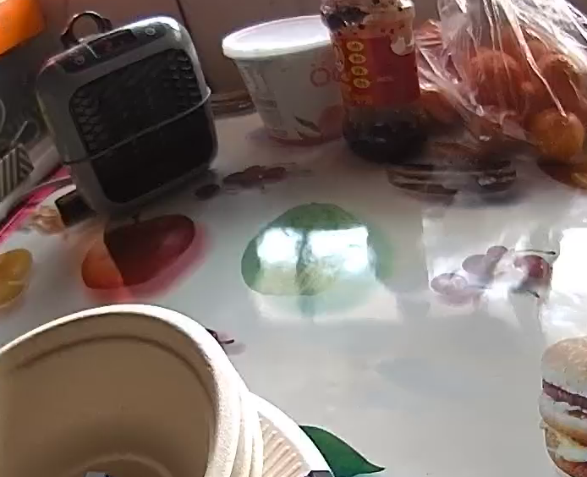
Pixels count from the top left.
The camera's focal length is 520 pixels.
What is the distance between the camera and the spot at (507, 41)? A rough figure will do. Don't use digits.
Three hundred forty-eight millimetres
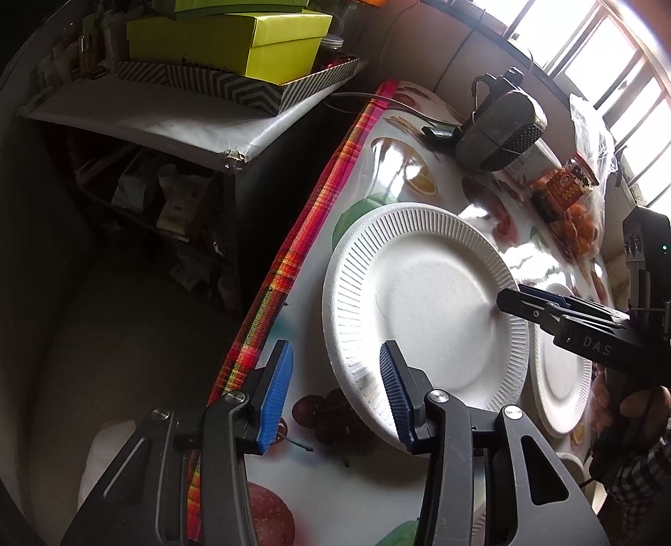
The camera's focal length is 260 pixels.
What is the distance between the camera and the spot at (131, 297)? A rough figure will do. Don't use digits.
Six hundred eleven millimetres
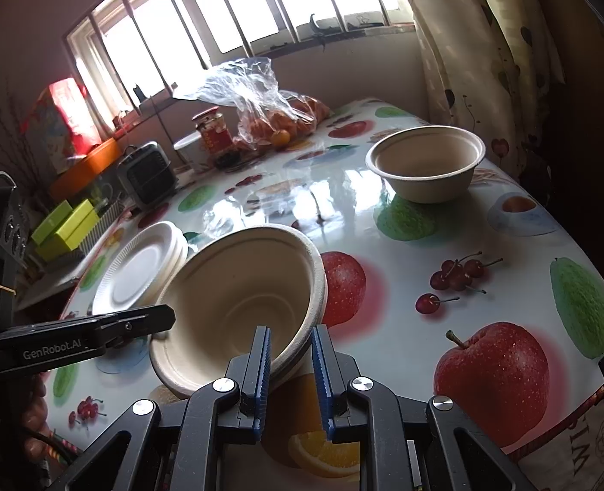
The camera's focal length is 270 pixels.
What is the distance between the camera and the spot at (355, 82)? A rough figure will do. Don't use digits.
Six hundred fifty-seven millimetres
